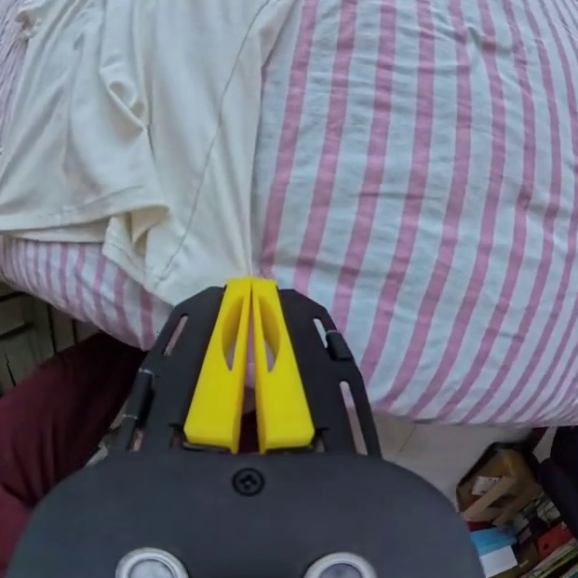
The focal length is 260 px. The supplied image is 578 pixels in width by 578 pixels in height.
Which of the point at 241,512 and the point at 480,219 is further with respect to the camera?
the point at 480,219

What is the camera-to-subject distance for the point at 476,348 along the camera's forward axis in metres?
0.208

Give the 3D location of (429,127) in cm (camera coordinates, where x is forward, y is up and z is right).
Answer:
(17.7, 13.0, 12.1)

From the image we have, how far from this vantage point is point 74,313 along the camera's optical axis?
26.8 cm

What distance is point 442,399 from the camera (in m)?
0.226

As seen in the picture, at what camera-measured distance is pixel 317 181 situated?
0.201 metres

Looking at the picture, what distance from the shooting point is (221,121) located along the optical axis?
0.627 feet

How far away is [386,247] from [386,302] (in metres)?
0.045

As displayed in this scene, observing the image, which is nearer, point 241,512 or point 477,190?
point 241,512

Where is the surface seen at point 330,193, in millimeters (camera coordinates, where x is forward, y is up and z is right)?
(202, 77, 35)

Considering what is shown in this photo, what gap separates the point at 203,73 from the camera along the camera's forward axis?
0.180 metres

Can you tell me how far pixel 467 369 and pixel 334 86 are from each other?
0.279m

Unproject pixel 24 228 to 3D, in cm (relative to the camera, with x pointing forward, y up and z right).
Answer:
(24.2, 8.5, -37.8)

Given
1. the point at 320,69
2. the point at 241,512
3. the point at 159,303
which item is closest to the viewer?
the point at 241,512

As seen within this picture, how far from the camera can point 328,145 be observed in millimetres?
194

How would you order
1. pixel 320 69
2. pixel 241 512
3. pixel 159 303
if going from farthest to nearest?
pixel 159 303 → pixel 320 69 → pixel 241 512

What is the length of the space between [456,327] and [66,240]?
427 mm

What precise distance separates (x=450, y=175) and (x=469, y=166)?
2.2 centimetres

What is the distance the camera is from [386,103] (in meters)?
0.177

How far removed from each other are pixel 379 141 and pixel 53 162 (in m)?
0.376

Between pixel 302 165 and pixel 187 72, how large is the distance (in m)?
0.147

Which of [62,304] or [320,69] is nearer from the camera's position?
[320,69]

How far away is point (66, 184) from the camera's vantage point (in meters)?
0.220
